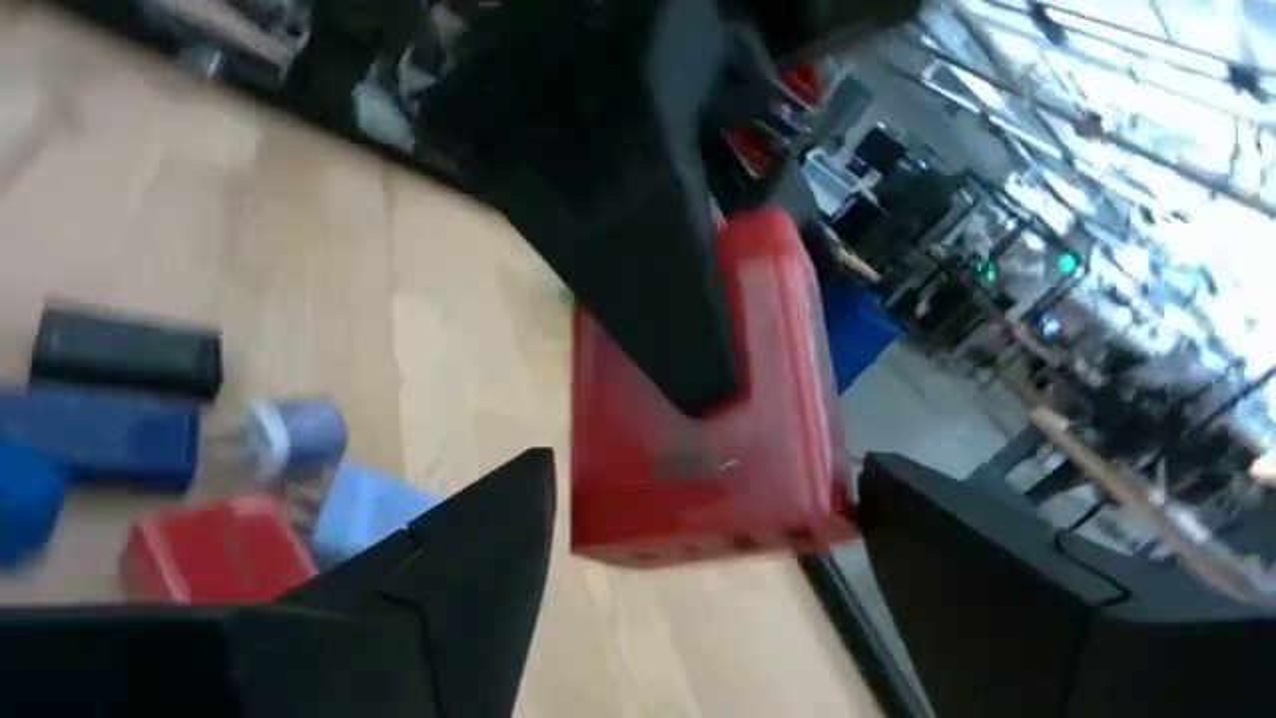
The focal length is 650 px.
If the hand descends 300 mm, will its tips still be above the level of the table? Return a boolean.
False
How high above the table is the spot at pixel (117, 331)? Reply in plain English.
It's 18 mm up.
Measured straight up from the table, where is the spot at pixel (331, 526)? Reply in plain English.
Its height is 30 mm.
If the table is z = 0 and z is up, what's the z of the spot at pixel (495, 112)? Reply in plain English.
Its height is 210 mm.
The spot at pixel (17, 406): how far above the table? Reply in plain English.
Its height is 19 mm.
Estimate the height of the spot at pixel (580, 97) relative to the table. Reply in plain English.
It's 221 mm up.
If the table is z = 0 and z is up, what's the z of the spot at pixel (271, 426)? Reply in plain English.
It's 30 mm up.
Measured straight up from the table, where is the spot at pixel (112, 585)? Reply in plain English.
It's 0 mm up.
